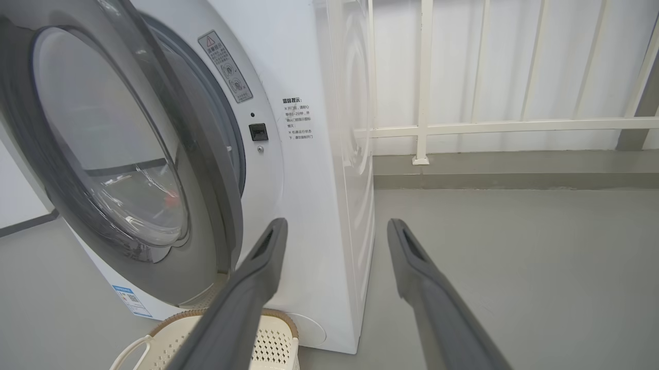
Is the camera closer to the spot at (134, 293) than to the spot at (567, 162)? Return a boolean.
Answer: true
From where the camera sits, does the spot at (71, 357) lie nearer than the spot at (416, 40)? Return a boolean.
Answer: true
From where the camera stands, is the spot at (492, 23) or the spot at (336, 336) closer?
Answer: spot at (336, 336)
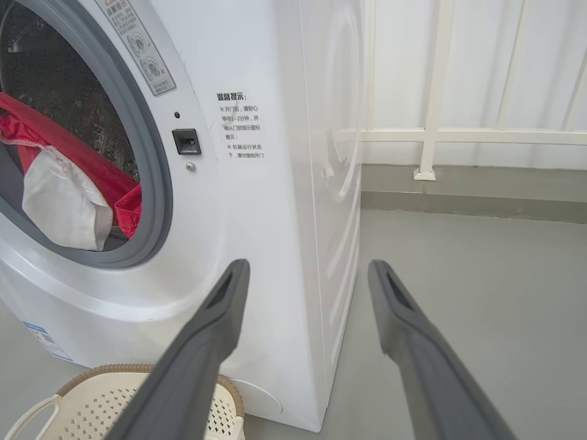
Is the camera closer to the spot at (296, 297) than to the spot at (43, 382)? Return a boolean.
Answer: true
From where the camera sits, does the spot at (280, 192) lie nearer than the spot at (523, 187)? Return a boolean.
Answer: true
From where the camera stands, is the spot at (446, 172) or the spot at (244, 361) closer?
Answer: spot at (244, 361)
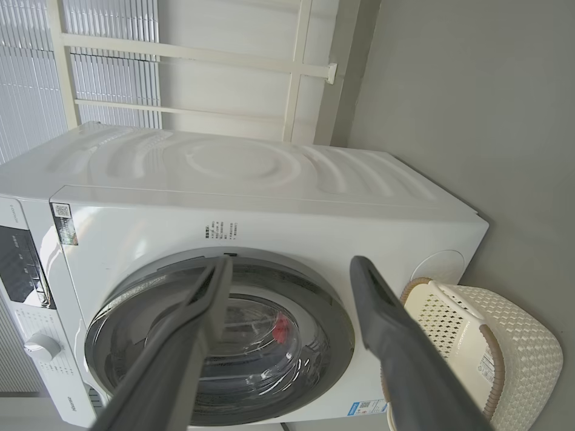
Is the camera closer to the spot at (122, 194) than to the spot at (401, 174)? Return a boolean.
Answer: true
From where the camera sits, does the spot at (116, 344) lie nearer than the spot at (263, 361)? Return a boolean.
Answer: true
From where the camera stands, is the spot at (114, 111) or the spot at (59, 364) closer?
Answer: spot at (59, 364)
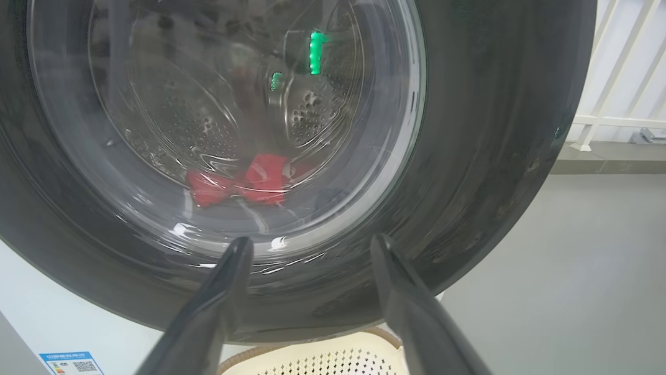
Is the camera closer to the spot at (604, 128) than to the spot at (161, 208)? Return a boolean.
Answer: false
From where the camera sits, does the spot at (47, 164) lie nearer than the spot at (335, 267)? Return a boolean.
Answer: true
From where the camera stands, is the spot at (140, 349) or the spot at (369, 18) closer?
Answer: spot at (369, 18)
